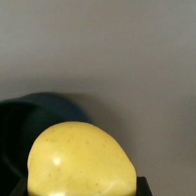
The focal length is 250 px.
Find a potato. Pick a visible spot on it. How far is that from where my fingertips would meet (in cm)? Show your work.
Where the fingertips would meet: pixel (83, 187), depth ≈ 16.4 cm
Potato: pixel (80, 182), depth ≈ 13.1 cm
Ahead = object depth - fingertip depth = 13.1 - 16.4 = -3.3 cm
Right of the fingertips ≈ 0.1 cm
Down from the fingertips ≈ -1.4 cm
Distance = √(ahead² + right² + down²) = √((-3.3)² + 0.1² + (-1.4)²) = 3.6 cm
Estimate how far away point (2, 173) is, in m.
0.358
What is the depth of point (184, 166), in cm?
35.2
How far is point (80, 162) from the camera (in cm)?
13.7
